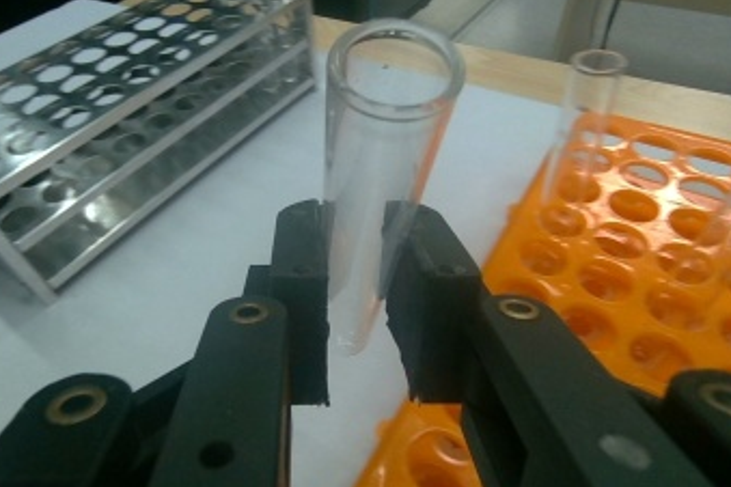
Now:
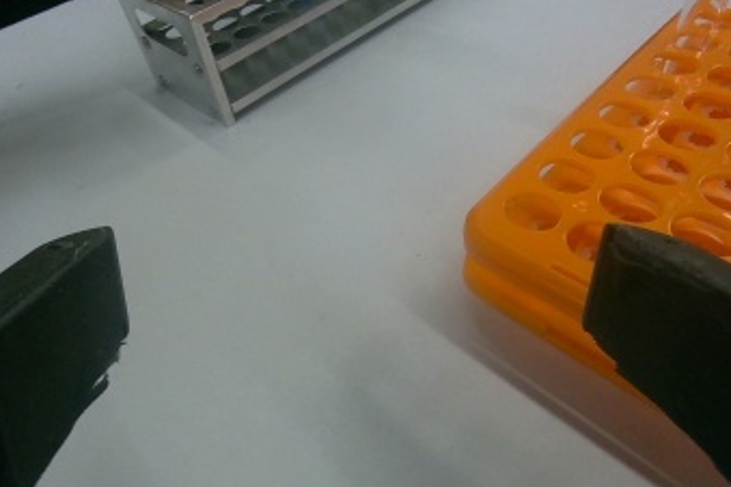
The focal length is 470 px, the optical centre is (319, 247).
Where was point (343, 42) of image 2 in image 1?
[191, 173]
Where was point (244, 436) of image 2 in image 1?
out of view
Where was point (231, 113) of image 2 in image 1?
[49, 290]
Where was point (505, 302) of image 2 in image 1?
out of view
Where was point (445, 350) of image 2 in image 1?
out of view
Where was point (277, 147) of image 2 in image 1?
[108, 338]
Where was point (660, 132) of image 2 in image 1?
hidden
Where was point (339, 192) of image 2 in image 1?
hidden
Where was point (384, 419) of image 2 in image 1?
out of view
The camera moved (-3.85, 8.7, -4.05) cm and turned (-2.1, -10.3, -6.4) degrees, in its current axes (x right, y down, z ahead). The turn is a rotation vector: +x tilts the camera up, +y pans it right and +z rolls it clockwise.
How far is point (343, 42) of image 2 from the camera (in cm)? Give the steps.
In image 1: (191, 173)
Lens distortion: small
Corrected for the turn = (191, 173) rotated by (2.1, 10.3, 6.4) degrees = (287, 149)
Shift in y = 149 - 42 = 107 px
Pixels from centre = 149 - 247 = -98 px
Depth = (focal length * move down - pixels from centre * move ahead) / shift = (470 * 8.7 - (-98) * (-4.05)) / 107 = (4089 - 396.9) / 107 = 3692.1 / 107 = 34.5 cm
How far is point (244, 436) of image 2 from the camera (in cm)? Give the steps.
In image 1: out of view, so can't triangulate
Depth ≈ 17.2 cm
